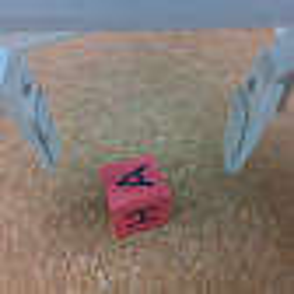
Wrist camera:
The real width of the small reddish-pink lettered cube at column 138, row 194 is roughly 33mm.
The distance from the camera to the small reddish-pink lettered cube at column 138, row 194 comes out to 215mm.
